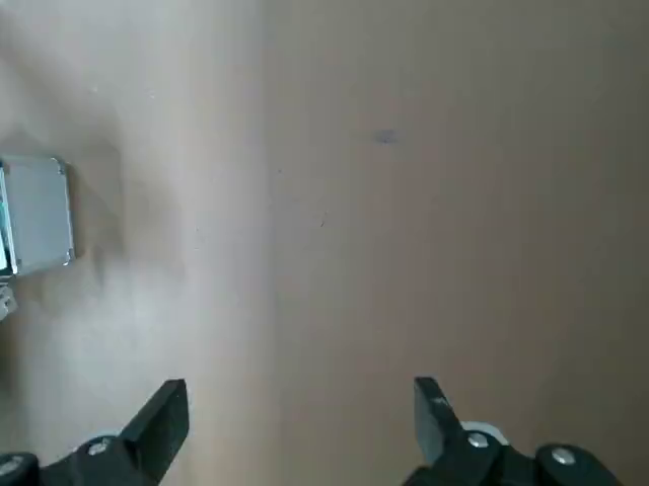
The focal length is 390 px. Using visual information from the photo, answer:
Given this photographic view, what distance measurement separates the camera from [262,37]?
54.9cm

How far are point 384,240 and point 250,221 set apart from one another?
20.2cm

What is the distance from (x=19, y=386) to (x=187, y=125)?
0.523 m

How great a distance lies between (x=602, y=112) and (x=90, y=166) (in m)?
0.745

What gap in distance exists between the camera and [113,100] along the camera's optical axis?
575 millimetres

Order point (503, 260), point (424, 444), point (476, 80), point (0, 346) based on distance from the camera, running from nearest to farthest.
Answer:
point (424, 444)
point (476, 80)
point (503, 260)
point (0, 346)

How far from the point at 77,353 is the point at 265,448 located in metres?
0.345

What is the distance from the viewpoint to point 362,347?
0.610 metres

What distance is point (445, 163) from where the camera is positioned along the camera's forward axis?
561 mm

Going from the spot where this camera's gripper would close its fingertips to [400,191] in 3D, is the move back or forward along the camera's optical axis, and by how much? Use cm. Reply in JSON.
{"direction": "forward", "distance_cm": 41.5}

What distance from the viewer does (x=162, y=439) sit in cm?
11.9

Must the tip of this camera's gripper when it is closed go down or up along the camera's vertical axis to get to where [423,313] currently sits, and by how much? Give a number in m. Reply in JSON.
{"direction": "down", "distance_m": 0.050}

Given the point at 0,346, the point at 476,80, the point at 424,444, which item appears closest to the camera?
the point at 424,444

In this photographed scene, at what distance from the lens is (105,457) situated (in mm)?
93

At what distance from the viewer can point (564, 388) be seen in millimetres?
600

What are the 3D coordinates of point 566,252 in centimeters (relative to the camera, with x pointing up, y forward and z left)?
(-1.2, 57.1, -35.2)

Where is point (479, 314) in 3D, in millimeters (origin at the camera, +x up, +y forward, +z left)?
(-105, 591, -232)

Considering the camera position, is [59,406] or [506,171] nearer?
[506,171]

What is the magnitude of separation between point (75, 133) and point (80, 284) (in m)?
0.234

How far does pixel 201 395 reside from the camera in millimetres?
637

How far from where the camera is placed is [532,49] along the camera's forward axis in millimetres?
531

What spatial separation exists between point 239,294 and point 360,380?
0.233 m

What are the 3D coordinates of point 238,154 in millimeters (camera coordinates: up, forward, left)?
(133, 576, 128)

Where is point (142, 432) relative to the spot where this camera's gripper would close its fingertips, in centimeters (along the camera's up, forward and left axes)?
(0.3, -4.9, 4.2)

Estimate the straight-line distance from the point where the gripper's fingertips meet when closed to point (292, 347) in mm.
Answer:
475

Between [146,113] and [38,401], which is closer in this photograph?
[146,113]

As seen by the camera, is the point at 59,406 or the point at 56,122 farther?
the point at 59,406
